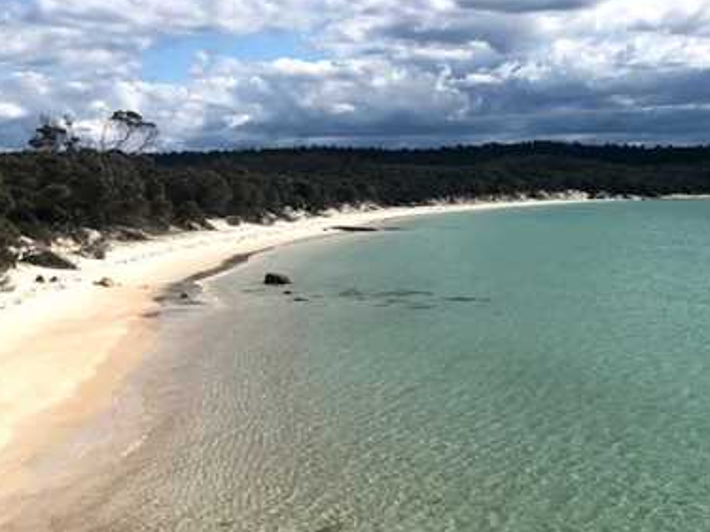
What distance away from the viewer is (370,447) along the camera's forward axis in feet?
60.1

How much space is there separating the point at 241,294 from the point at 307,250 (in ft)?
91.3

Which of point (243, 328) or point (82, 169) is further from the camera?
point (82, 169)

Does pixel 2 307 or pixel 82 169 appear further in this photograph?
pixel 82 169

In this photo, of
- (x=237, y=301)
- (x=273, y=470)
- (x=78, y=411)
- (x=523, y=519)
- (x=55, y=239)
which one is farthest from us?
(x=55, y=239)

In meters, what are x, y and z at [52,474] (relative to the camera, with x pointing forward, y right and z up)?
(16.91, -4.44, -3.12)

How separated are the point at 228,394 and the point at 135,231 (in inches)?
1850

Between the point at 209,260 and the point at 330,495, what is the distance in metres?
46.2

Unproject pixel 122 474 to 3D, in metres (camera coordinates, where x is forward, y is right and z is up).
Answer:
(16.91, -3.45, -3.16)

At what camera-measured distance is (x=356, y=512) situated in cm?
1470

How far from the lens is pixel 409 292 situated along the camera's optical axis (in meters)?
45.0

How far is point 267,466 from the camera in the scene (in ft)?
56.6

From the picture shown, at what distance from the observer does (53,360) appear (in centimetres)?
2640

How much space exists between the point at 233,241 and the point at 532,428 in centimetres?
6055

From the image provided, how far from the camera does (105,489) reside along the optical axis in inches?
633

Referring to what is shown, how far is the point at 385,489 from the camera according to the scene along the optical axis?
1573cm

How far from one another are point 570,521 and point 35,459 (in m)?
8.76

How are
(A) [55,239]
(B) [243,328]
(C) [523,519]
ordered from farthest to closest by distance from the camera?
(A) [55,239] → (B) [243,328] → (C) [523,519]

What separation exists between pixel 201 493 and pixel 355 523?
2668 mm

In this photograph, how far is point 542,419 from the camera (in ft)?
66.2

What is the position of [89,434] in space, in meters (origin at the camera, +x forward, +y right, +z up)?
(19.66, -4.54, -2.96)

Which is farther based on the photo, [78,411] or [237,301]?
[237,301]

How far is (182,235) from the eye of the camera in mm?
77756
